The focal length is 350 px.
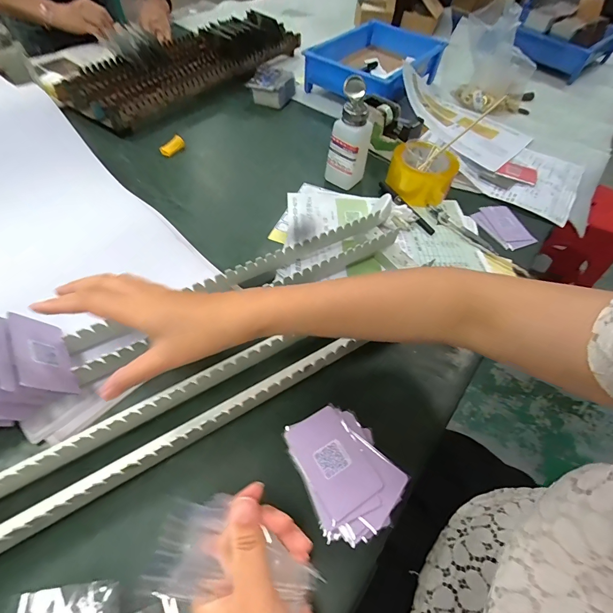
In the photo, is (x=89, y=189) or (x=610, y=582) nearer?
(x=610, y=582)

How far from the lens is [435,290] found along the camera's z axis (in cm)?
30.7

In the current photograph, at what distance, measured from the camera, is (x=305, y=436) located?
0.328 m

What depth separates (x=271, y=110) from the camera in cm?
75.1

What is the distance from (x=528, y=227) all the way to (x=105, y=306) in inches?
24.23

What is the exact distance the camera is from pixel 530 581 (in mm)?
242

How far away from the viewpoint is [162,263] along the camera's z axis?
452mm

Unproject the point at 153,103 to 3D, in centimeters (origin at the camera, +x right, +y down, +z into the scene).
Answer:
(-28.5, -37.9, 64.6)

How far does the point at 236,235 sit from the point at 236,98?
0.428 meters

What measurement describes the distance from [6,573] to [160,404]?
16.4cm

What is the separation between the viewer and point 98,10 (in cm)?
79.7

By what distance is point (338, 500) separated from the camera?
0.299m

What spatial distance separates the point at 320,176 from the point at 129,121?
36.3 cm

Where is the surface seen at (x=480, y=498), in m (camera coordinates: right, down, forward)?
(0.215, 0.238, 0.428)

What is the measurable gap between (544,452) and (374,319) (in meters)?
1.126

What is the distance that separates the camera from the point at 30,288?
409mm

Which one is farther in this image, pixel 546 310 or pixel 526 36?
pixel 526 36

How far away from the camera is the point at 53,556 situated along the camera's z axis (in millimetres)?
286

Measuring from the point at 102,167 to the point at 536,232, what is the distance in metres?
0.680

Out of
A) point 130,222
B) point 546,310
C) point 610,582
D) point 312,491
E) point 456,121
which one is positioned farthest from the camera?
point 456,121

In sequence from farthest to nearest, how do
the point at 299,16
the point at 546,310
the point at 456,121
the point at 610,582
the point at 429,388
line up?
the point at 299,16 > the point at 456,121 > the point at 429,388 > the point at 546,310 > the point at 610,582

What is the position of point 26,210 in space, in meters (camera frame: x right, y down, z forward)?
(-0.353, -0.121, 0.436)

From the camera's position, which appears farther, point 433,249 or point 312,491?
point 433,249
